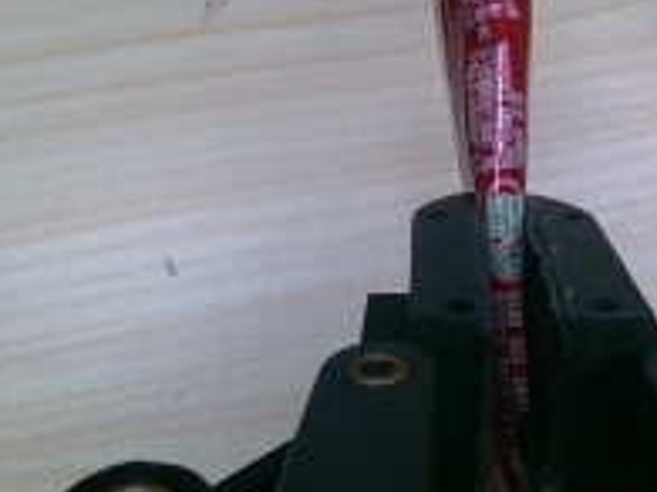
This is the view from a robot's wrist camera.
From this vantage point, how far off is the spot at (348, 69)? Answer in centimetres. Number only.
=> 19.1
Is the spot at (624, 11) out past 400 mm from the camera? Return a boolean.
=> false
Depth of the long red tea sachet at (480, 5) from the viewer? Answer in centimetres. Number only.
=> 9.4
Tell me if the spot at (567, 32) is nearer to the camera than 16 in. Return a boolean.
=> true
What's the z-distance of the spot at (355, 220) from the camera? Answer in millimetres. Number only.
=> 170
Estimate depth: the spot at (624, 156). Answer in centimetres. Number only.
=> 17.1
